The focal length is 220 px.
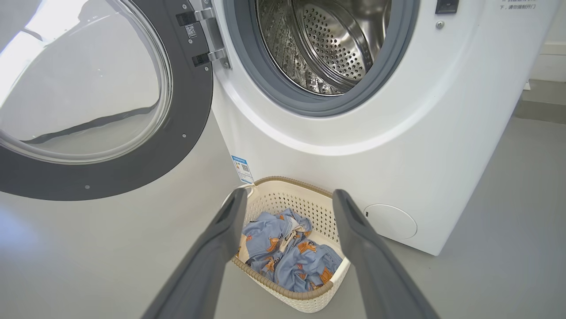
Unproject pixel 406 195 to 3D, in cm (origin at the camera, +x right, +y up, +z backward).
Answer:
(21.8, -6.8, -38.5)

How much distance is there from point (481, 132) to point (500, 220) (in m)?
0.388

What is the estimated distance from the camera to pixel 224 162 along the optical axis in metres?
0.857

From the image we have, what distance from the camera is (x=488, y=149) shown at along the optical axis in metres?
0.269

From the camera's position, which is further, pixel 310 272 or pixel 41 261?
pixel 41 261

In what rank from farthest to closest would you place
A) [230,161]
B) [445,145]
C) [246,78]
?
[230,161]
[246,78]
[445,145]

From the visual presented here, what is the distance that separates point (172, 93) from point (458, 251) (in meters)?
0.661

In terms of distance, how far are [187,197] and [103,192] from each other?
32.5cm

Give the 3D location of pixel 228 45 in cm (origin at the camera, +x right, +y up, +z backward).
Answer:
(-10.6, 22.1, -44.2)

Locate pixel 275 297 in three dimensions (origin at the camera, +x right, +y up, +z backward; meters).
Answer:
(-0.013, -0.285, -0.444)

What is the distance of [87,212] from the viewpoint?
73.7 centimetres

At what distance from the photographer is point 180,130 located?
453 millimetres

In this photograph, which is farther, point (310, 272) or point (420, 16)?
point (310, 272)

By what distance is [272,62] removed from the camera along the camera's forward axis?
47.1cm

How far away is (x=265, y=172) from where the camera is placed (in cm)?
61.8

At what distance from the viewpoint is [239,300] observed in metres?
0.450

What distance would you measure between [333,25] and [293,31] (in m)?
0.106

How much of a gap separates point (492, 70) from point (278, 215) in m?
0.466

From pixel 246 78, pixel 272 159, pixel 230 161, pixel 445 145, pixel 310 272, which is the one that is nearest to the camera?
pixel 445 145

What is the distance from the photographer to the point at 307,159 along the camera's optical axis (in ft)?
1.598

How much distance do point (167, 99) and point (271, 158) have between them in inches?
10.47

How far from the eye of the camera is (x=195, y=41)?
0.413m
